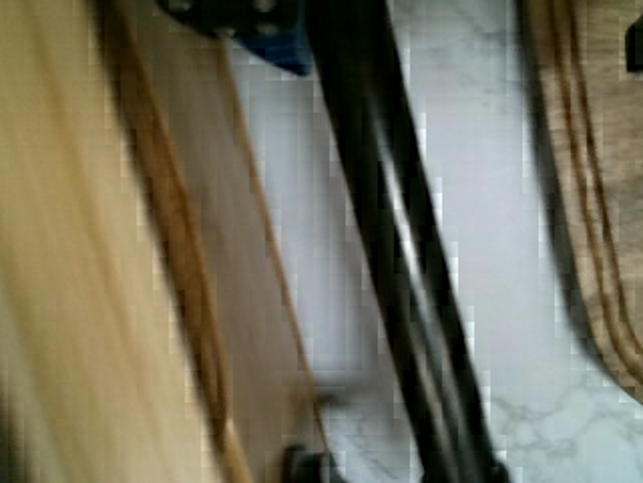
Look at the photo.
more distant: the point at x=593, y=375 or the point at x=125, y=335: the point at x=593, y=375
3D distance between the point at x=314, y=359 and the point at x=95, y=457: 13.6 centimetres
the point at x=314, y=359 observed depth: 25.4 centimetres
